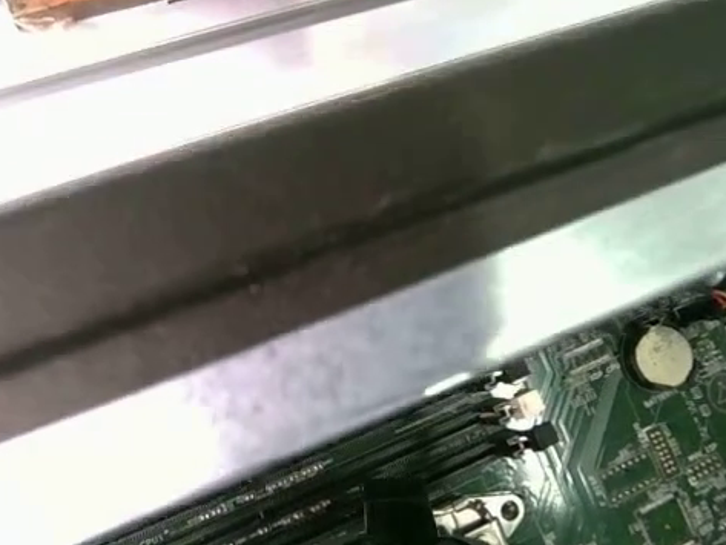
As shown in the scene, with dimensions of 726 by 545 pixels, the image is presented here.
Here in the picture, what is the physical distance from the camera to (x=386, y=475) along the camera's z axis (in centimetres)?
17.8

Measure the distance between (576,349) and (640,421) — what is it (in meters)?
0.031

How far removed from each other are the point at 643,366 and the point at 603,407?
0.018m

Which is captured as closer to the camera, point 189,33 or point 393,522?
point 393,522

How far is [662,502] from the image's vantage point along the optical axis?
19.1 cm

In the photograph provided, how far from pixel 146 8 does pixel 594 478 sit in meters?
0.221

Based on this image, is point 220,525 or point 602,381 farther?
point 602,381

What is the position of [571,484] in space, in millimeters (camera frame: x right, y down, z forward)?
(64, 65, 187)

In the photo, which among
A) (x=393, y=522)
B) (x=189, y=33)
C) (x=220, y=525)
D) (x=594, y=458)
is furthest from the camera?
(x=189, y=33)

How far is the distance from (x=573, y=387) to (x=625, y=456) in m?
0.027

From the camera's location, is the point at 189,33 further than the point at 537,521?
Yes

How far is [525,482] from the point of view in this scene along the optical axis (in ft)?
0.607

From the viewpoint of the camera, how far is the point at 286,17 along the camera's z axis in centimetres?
22.6

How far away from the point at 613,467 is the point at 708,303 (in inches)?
2.41

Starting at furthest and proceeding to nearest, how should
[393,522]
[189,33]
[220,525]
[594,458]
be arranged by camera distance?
1. [189,33]
2. [594,458]
3. [220,525]
4. [393,522]

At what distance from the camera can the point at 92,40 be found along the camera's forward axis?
0.213 m

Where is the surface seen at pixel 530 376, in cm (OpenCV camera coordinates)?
(5.2, 3.3, 19.1)

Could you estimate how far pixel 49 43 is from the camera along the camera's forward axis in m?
0.210

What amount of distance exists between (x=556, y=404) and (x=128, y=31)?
7.66 inches

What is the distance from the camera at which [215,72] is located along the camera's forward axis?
217 mm

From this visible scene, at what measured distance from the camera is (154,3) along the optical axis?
219mm

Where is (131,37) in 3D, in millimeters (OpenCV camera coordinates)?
(-83, -84, 215)

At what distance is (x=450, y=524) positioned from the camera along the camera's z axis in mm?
176
